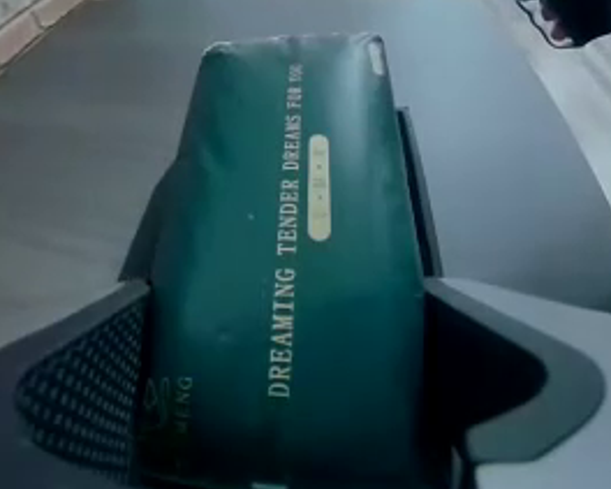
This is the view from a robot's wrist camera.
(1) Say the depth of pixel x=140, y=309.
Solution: 3.6 inches.
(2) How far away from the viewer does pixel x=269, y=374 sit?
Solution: 3.5 inches.
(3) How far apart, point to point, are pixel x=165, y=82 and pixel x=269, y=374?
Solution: 15.0 inches.
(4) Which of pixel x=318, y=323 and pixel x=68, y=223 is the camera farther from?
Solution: Pixel x=68, y=223.
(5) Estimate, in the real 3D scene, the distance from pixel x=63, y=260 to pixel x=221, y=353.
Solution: 9.2 inches.
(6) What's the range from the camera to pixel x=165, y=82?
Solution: 14.1 inches.
